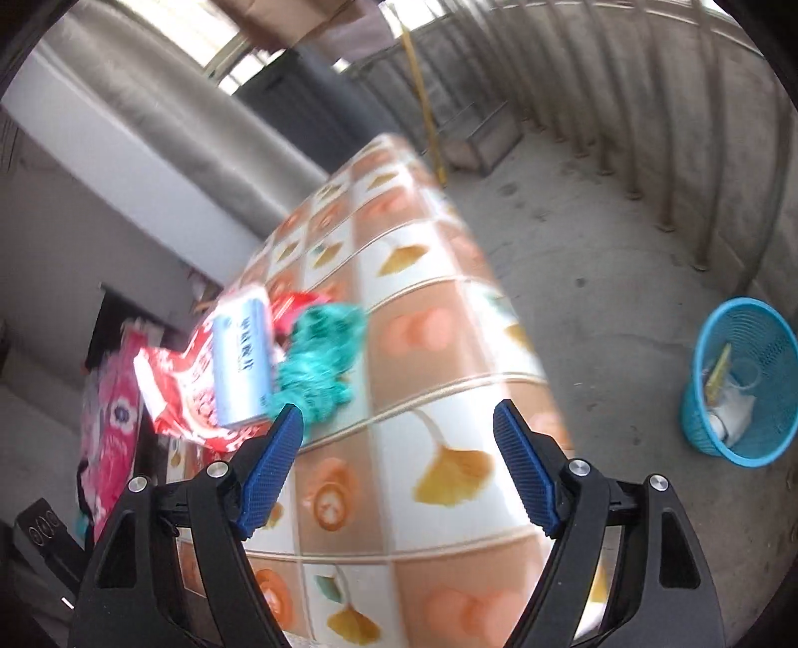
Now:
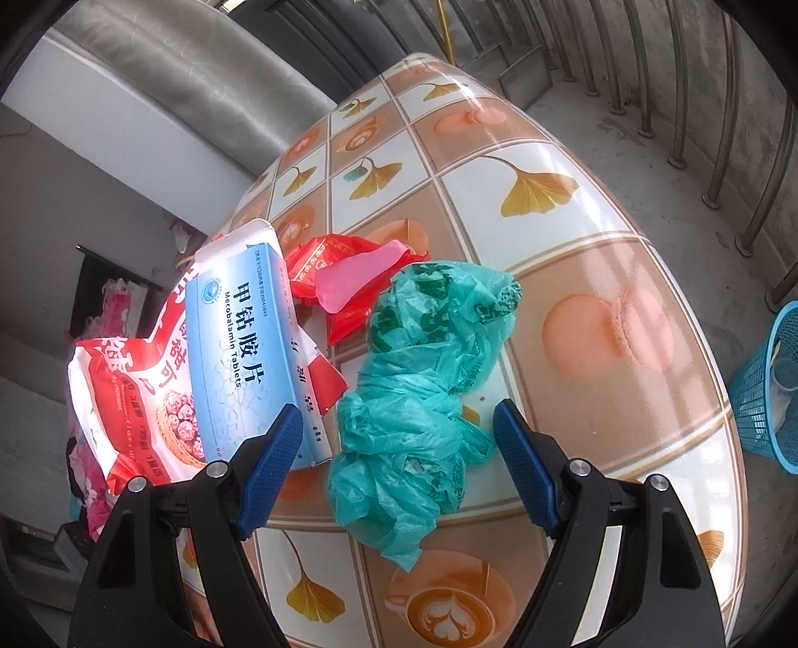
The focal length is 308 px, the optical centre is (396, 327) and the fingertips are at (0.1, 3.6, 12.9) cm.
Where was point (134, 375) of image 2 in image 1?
[176, 376]
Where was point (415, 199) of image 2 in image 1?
[343, 268]
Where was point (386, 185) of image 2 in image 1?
[332, 258]
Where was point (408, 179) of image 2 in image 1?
[343, 255]
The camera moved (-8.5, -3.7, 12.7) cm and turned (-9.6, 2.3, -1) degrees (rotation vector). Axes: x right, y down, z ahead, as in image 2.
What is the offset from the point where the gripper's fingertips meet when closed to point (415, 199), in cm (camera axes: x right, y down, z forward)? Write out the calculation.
Match in image 1: (343, 268)
Lens distortion: small
Without the rotation = (343, 268) rotated by (9.6, -2.3, 1) degrees = (329, 210)
Parallax in x = 329 - 415 = -86 px
Pixels from centre = 329 - 396 = -67 px
Depth = (focal length · move right - pixels from centre · move ahead) / parallax = (308 · (-8.5) - (-67) · 12.7) / (-86) = (-2618 - (-850.9)) / (-86) = -1767.1 / (-86) = 20.5 cm
Right of the camera ≈ 1.3 cm
Down from the camera ≈ -9.2 cm
From the fingertips = (right, down, depth) - fingertips = (1.3, -9.2, 20.5) - (0.1, 3.6, 12.9) = (1.2, -12.8, 7.6) cm
Would closing now pinch that exact spot? no
